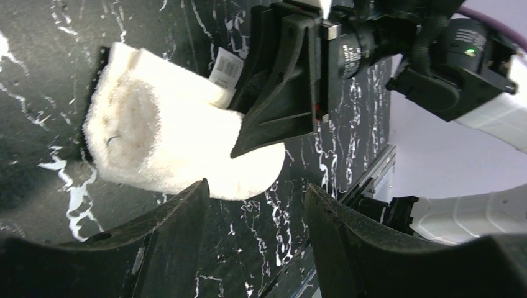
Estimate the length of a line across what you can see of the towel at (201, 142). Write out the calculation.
Real span ≈ 16.4 cm
Edge pixels: (91, 101), (279, 172)
Span in the image = √((279 − 91)² + (172 − 101)²) = 201 px
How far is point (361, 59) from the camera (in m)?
0.235
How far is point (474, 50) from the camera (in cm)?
21.8
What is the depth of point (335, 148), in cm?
48.8
